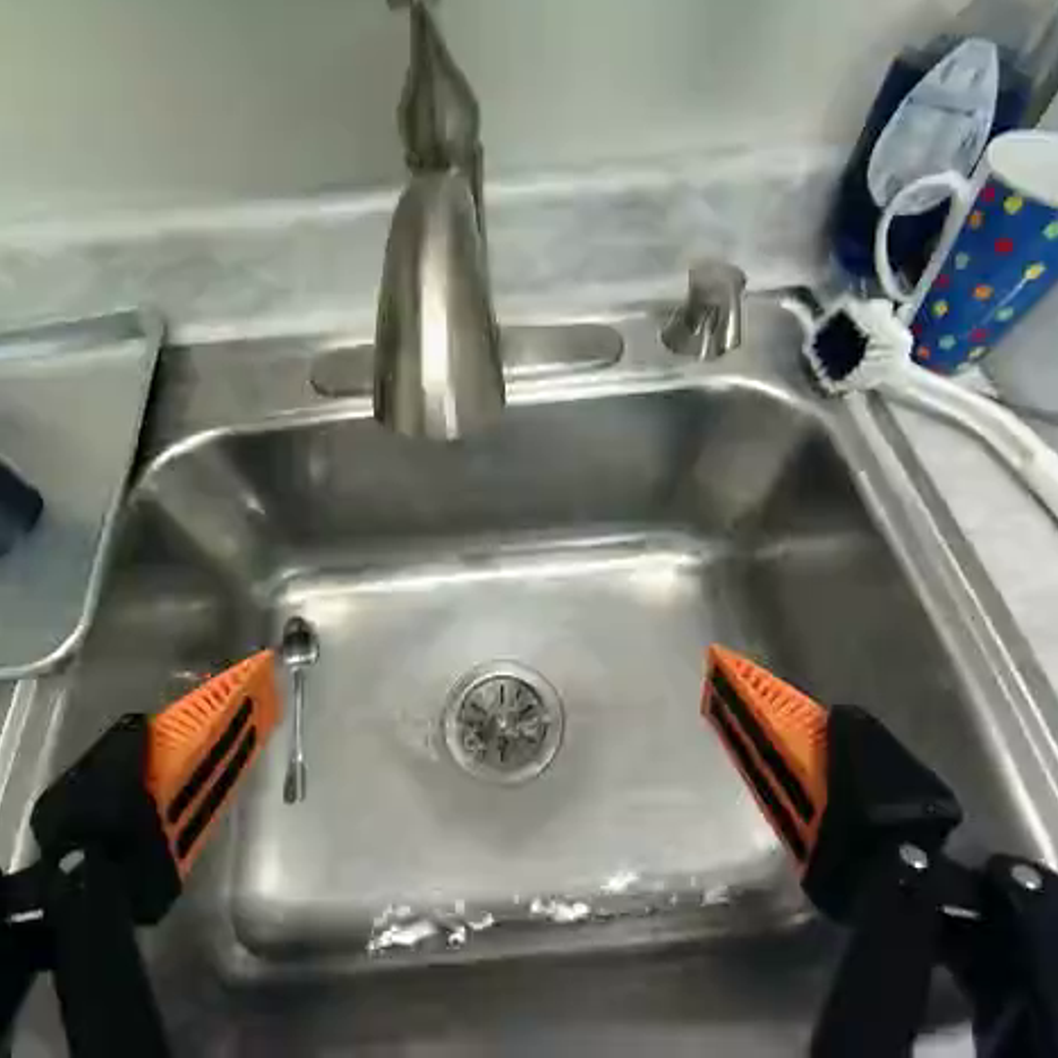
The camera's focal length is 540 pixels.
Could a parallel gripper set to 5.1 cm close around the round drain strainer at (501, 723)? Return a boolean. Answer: False
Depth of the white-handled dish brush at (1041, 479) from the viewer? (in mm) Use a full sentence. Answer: Relative to the camera, the white-handled dish brush at (1041, 479) sits at a depth of 358 mm.
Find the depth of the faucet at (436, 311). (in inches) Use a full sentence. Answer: The camera is separated from the faucet at (436, 311) by 7.6 in.
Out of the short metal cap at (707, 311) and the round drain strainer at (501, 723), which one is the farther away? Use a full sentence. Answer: Of the short metal cap at (707, 311) and the round drain strainer at (501, 723), the one with the larger depth is the round drain strainer.
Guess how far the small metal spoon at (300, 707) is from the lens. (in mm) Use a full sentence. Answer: The camera is separated from the small metal spoon at (300, 707) by 532 mm.
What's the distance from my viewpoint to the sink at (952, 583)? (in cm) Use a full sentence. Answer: The sink at (952, 583) has a depth from the camera of 34.2 cm.
